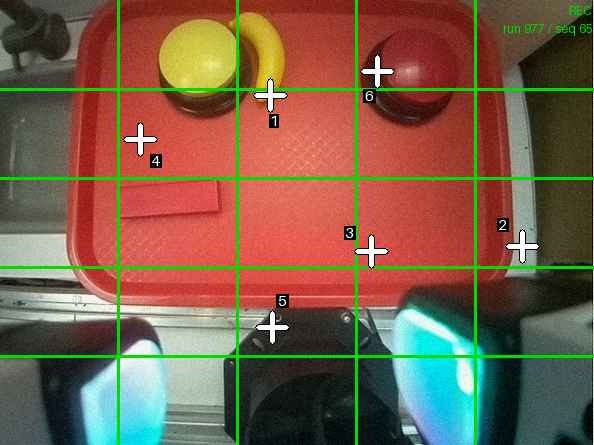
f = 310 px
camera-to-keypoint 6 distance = 27.2 cm.
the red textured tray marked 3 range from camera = 28.3 cm.
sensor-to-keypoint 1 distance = 28.0 cm.
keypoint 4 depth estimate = 28.8 cm.
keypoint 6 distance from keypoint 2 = 22.4 cm.
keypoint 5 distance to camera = 27.2 cm.
